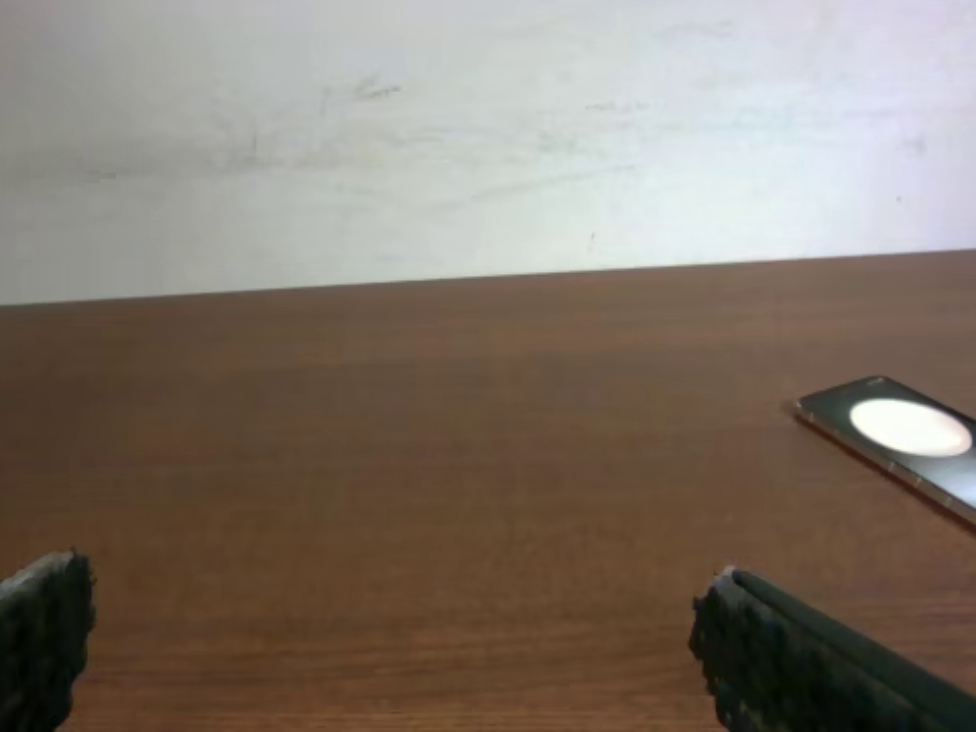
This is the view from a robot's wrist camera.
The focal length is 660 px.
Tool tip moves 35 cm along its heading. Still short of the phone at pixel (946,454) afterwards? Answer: nope
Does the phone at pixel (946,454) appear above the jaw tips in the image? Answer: Yep.
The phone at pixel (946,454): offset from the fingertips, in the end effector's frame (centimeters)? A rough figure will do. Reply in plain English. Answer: The hand-frame displacement from the fingertips to the phone at pixel (946,454) is 28 cm right, 12 cm down and 22 cm forward.
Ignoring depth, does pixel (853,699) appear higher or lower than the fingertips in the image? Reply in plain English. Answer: In the image, pixel (853,699) appears lower than the fingertips.
